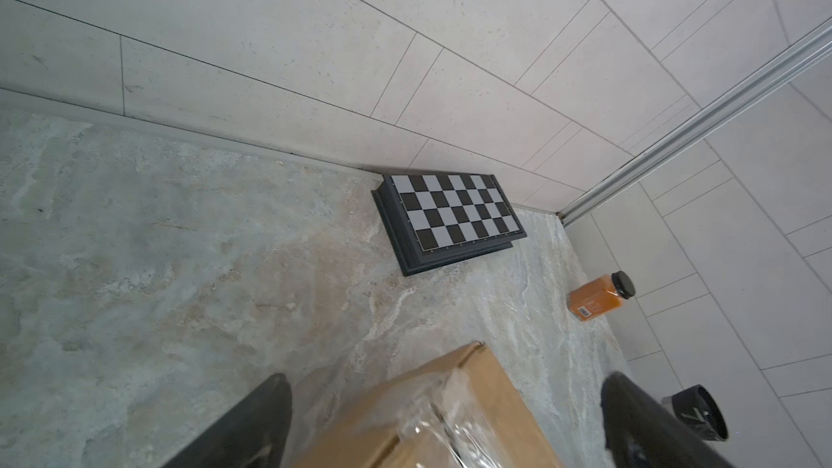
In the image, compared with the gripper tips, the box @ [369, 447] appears lower.
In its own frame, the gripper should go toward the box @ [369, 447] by 4 cm left and 9 cm down.
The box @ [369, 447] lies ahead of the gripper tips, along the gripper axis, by 3 cm.
